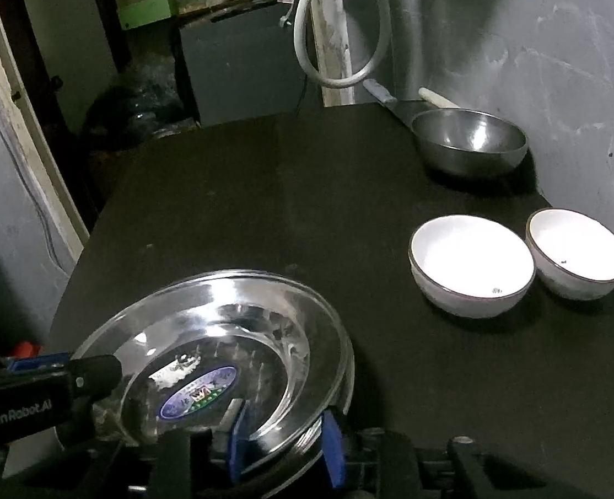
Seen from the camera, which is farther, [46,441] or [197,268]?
[197,268]

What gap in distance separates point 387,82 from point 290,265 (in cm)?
62.5

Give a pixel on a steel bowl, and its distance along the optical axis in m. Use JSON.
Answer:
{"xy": [470, 141], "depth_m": 0.420}

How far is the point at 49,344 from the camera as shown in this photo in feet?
0.930

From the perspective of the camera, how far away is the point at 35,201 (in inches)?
34.20

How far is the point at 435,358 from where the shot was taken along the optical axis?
0.238m

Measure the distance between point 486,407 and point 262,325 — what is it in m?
0.137

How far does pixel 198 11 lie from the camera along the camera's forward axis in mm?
1588

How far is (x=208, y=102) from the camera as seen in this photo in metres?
1.158

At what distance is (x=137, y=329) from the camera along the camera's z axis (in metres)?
0.223

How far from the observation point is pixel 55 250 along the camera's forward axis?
0.958 m

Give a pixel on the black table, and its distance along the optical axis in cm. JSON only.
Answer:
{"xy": [280, 208], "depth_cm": 39.3}

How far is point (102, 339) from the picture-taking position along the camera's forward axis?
0.693ft

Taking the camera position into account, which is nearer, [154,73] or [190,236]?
[190,236]

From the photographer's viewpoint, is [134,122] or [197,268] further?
[134,122]

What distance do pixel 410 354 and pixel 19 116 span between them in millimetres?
966

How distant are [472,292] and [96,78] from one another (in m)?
1.932

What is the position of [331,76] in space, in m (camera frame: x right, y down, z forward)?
(0.055, -0.375, 0.826)

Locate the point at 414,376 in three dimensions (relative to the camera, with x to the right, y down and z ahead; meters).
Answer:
(0.065, 0.074, 0.229)
